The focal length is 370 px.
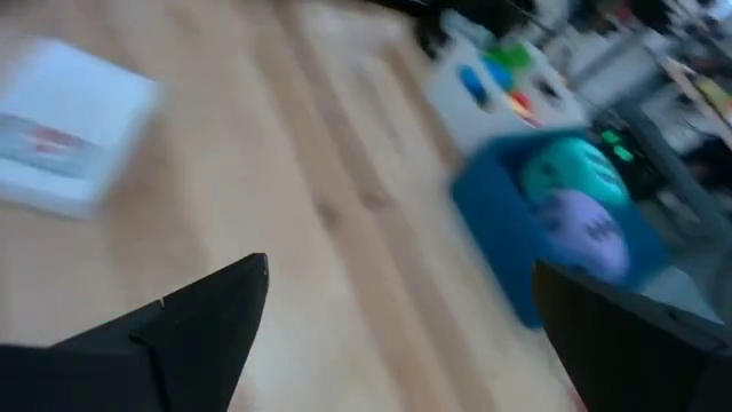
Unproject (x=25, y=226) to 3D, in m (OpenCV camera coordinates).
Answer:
(-0.167, 0.009, 0.182)

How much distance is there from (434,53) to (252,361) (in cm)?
44.6

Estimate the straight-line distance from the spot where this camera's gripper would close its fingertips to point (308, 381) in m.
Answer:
0.146

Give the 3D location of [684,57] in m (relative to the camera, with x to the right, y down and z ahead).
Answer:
(2.278, -1.077, 2.638)

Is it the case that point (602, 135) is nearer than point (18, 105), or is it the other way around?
point (18, 105)

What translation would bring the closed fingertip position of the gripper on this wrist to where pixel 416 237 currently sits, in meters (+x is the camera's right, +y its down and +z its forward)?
(0.034, 0.007, 0.220)

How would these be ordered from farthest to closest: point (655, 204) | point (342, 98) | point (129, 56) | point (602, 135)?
1. point (655, 204)
2. point (602, 135)
3. point (342, 98)
4. point (129, 56)

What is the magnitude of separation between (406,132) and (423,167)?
0.147 ft

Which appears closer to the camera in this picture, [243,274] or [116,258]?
[243,274]

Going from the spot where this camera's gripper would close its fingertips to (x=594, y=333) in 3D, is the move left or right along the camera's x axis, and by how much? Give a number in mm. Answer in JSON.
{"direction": "right", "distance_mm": 40}

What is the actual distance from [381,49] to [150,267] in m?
0.363

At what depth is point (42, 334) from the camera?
0.167m

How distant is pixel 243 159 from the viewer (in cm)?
26.9

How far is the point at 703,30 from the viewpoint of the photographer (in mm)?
2589

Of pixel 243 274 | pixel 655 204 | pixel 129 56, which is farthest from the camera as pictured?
pixel 655 204

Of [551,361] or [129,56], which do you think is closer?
[129,56]

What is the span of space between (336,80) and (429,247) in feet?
0.623

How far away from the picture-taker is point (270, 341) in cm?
21.9

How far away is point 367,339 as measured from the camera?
255 mm

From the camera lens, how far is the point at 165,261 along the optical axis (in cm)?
20.8

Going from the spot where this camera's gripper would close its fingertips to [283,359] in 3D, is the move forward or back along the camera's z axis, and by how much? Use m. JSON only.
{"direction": "forward", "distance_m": 0.109}

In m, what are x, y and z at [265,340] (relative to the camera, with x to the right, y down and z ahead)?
(-0.059, 0.077, 0.218)

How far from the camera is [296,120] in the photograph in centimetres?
31.7

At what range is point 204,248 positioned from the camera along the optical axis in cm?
22.4

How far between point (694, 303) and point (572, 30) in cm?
358.8

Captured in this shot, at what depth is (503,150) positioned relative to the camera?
398 mm

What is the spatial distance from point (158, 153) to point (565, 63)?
3868 millimetres
